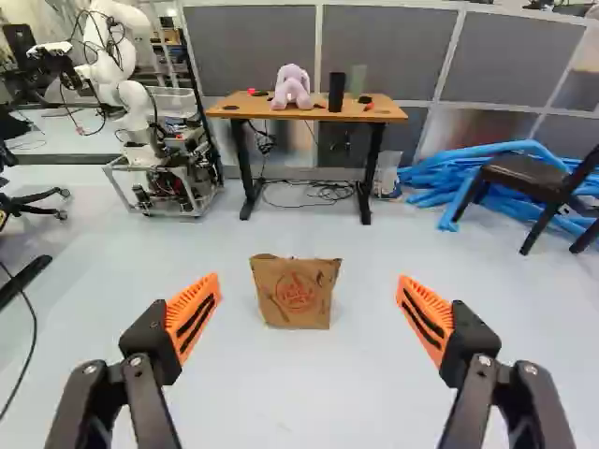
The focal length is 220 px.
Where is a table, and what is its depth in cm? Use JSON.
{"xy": [253, 110], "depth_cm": 110.7}
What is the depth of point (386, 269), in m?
1.266
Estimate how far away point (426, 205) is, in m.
1.697
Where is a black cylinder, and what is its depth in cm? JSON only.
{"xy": [337, 91], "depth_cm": 112.3}
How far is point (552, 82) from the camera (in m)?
1.416
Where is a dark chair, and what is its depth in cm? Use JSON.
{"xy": [537, 178], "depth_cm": 118.0}
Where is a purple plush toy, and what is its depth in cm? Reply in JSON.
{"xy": [292, 85], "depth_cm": 112.0}
